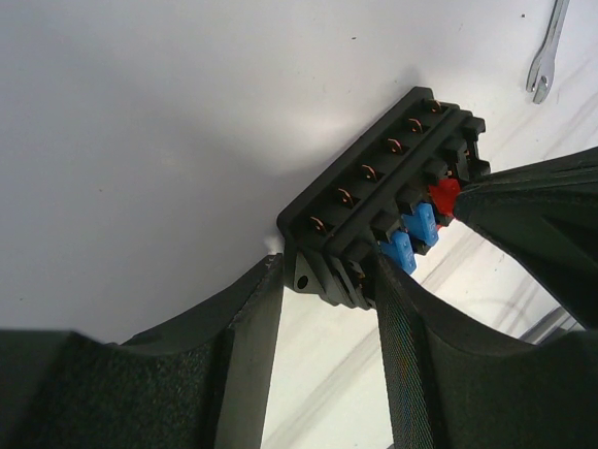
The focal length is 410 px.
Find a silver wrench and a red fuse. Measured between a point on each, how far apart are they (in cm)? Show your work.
Silver wrench: at (541, 69), depth ≈ 26.3 cm
Red fuse: at (443, 193), depth ≈ 15.5 cm
Difference in the image plane ≈ 12.9 cm
Depth difference = 26.3 − 15.5 = 10.8 cm
Total distance = √(difference in the image plane² + depth difference²) = √(12.9² + 10.8²) = 16.8 cm
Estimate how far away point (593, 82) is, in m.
0.362
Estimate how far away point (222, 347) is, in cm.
7.5
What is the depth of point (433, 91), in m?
0.192
